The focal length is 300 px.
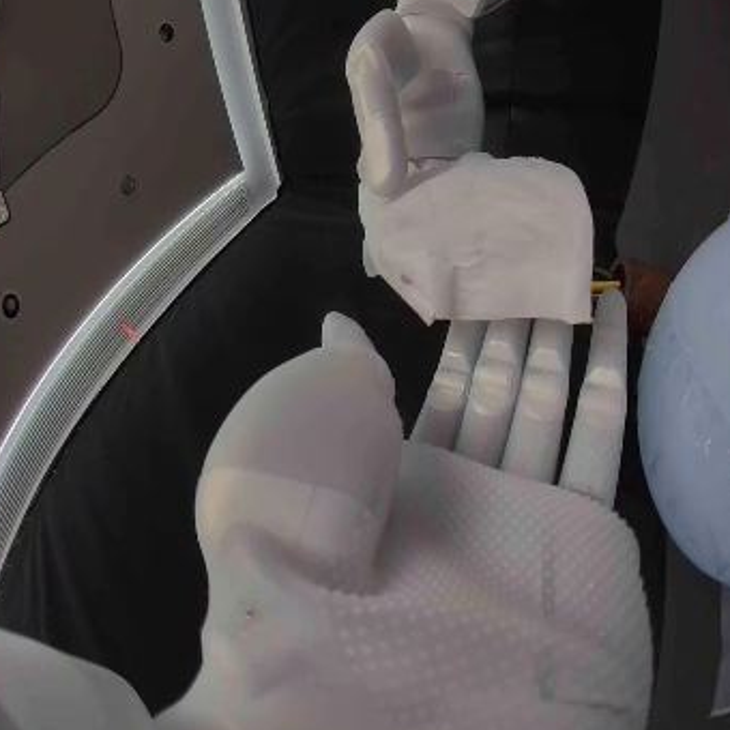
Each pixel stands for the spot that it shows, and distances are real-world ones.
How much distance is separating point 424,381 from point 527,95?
81.0 cm

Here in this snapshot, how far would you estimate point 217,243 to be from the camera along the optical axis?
123.7cm

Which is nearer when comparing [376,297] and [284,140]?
[376,297]

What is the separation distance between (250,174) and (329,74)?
1.955ft

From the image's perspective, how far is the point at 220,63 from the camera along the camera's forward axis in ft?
3.109

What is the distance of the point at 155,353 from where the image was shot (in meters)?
0.988

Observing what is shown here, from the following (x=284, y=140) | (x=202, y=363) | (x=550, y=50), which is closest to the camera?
(x=550, y=50)

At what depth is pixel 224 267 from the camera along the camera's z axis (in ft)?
3.912

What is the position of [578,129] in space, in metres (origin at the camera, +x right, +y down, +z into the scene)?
(0.688, -0.587, 0.642)

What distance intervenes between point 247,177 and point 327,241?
22.86 inches

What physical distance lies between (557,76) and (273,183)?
139.1 centimetres

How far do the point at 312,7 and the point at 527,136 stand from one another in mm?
919

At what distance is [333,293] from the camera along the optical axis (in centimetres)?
98.6

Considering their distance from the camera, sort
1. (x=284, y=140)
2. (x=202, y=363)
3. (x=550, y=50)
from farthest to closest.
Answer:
(x=284, y=140) → (x=202, y=363) → (x=550, y=50)

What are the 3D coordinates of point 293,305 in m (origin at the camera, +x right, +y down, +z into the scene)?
(-0.251, -0.160, 0.987)

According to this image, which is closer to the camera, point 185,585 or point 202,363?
point 185,585

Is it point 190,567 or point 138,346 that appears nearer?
point 190,567

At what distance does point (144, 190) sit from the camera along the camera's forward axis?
901 millimetres

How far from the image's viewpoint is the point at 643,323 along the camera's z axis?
266mm

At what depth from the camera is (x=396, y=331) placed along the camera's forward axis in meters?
0.852

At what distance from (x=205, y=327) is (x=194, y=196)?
514 millimetres

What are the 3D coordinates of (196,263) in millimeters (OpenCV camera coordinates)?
(-776, -347, 1173)

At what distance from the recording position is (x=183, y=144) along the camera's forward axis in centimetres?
97.0
